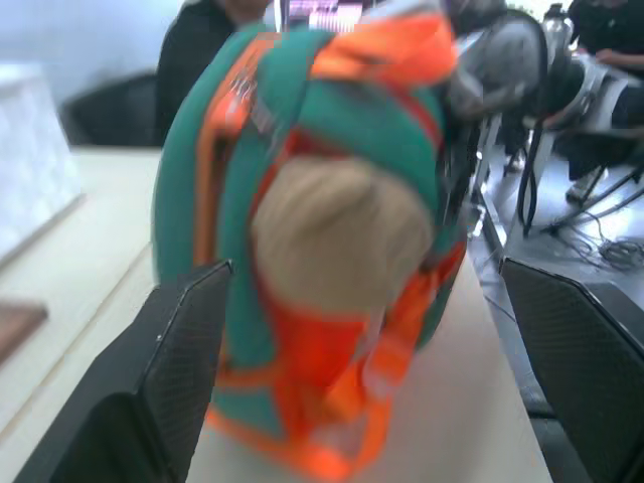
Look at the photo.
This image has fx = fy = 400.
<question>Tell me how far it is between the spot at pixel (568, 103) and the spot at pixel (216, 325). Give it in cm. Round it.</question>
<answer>Roughly 37 cm.</answer>
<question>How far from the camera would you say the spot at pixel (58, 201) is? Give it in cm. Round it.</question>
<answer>The spot at pixel (58, 201) sits about 52 cm away.</answer>
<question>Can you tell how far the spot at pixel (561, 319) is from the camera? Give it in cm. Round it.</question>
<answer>Looks like 8 cm.</answer>
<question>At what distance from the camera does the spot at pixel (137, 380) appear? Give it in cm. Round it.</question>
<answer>Roughly 6 cm from the viewpoint.</answer>
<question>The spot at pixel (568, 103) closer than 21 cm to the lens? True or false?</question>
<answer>False.</answer>
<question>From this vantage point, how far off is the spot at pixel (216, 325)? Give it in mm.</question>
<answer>The camera is 88 mm from the spot at pixel (216, 325).</answer>
